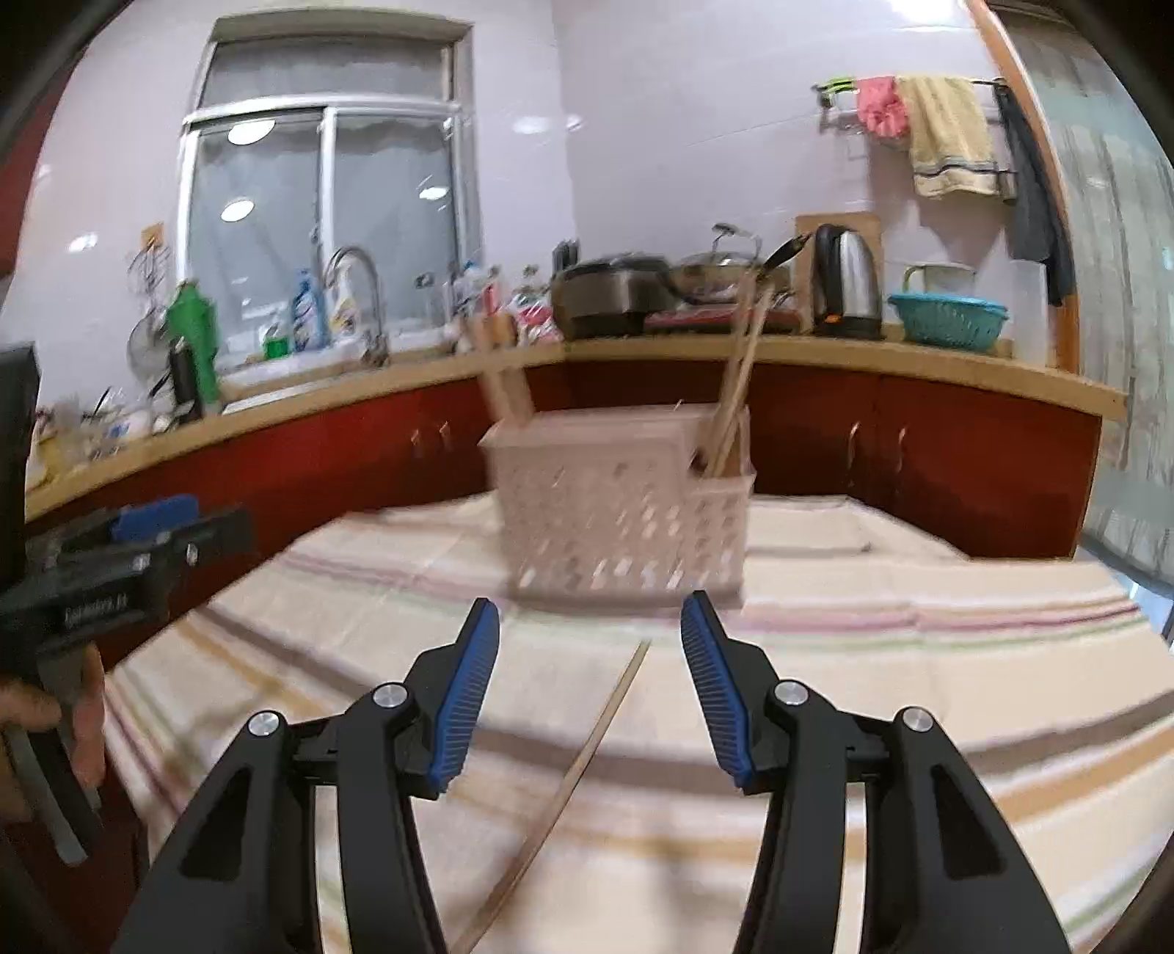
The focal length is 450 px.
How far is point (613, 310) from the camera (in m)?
1.094
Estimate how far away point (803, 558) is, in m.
0.393
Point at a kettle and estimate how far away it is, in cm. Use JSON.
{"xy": [845, 296], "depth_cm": 67.0}
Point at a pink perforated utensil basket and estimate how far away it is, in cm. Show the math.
Position in the image: (609, 514)
Endpoints: (501, 514), (748, 500)
Size in pixels = √((748 − 501)² + (514 − 500)²) = 247 px
Physical size ≈ 17.6 cm
Depth = focal length × physical size ÷ size in pixels = 450 × 17.6 ÷ 247 = 32.1 cm
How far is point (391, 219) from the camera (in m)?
1.325
